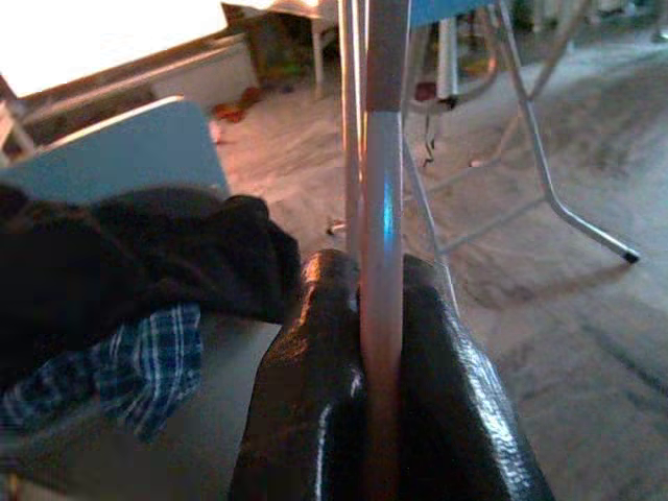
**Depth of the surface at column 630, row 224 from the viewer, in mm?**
Approximately 1078 millimetres

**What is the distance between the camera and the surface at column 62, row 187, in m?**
Approximately 0.479 metres

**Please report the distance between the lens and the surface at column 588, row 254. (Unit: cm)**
Approximately 103.0 centimetres

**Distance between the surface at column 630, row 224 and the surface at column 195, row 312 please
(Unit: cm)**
Approximately 117.4 centimetres

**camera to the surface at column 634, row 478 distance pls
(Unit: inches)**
Approximately 26.1 inches

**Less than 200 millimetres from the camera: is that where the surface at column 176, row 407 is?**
No

